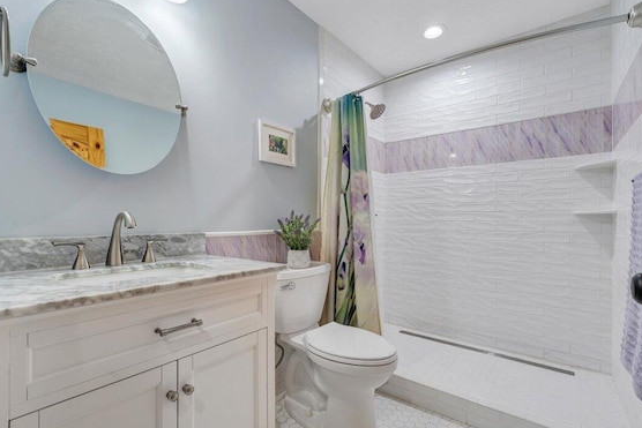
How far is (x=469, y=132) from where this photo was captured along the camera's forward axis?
249cm

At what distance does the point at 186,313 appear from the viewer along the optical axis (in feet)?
2.89

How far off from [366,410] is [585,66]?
8.00 ft

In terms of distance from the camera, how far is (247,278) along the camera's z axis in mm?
1029

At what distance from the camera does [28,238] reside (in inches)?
40.0

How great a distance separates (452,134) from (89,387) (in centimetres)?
262

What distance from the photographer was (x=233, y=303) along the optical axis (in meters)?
1.01

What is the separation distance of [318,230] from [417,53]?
5.43 ft

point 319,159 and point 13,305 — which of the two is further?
point 319,159

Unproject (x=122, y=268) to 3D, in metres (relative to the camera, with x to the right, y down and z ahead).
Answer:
(-0.67, 0.19, 1.10)

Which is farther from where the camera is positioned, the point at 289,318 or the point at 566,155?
the point at 566,155

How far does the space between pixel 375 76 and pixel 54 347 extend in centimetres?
283

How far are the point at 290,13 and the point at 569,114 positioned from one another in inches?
74.9

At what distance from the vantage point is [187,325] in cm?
87

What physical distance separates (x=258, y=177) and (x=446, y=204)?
5.15ft

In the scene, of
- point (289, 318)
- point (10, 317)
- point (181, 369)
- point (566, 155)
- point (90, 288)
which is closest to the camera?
point (10, 317)

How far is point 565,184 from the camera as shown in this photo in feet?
6.94

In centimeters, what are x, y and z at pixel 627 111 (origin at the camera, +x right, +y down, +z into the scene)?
(148, -49, 157)

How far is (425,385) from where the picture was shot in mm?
1752

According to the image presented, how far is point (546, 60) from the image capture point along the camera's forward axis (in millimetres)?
2203

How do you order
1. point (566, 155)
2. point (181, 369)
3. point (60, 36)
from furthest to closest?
point (566, 155) > point (60, 36) > point (181, 369)

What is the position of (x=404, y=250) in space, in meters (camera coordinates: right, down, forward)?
(0.73, 0.32, 2.79)
